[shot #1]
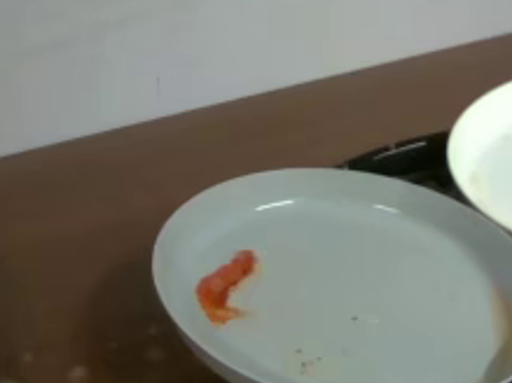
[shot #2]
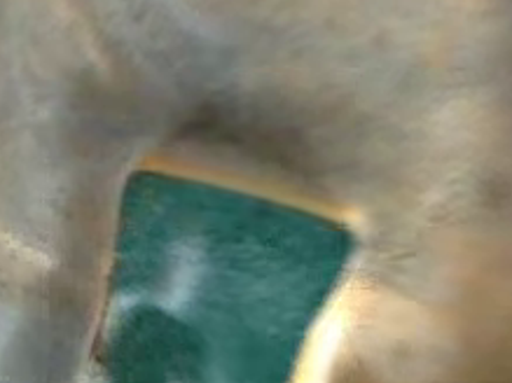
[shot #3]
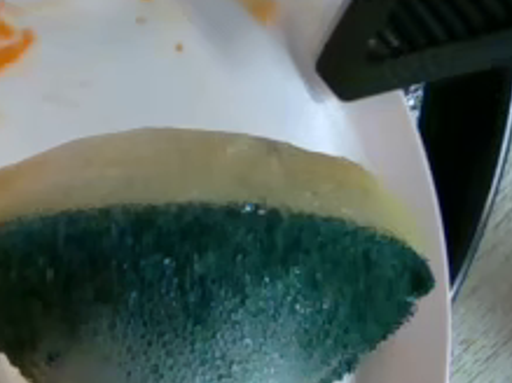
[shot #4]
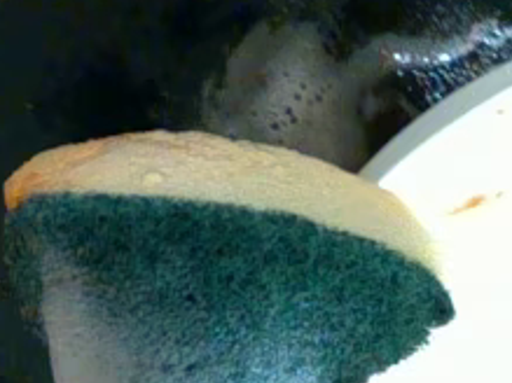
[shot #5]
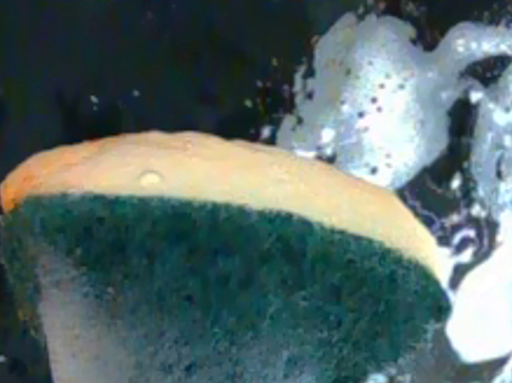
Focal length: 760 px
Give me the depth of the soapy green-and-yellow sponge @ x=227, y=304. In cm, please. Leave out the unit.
7.9

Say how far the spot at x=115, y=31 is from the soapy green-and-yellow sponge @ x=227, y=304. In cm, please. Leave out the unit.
11.2

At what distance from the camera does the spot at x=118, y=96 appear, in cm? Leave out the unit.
17.8

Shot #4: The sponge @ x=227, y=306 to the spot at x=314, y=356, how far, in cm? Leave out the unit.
1.3

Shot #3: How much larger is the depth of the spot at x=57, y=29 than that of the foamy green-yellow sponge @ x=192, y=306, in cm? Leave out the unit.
12.0

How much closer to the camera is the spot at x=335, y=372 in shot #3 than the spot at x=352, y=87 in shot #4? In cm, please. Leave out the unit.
14.1

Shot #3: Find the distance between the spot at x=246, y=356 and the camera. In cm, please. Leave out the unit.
7.6

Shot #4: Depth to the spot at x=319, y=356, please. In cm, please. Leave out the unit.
8.8

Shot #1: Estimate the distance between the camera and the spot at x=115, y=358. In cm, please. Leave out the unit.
37.6

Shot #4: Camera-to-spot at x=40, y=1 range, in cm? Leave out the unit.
16.8

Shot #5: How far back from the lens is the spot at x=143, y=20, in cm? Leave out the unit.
17.8

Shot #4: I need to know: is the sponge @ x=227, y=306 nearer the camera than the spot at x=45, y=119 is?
yes

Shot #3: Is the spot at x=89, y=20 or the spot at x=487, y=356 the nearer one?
spot at x=89, y=20

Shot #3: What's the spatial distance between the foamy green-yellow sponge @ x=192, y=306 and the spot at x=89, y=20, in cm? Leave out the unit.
14.2

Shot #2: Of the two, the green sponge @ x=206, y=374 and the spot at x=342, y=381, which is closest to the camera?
green sponge @ x=206, y=374

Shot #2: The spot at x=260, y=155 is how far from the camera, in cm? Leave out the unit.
19.7

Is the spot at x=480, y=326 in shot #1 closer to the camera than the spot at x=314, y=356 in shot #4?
no

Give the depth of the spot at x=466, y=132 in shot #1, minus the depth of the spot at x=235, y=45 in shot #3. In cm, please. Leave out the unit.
26.0

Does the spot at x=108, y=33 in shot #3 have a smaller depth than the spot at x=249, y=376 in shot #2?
no

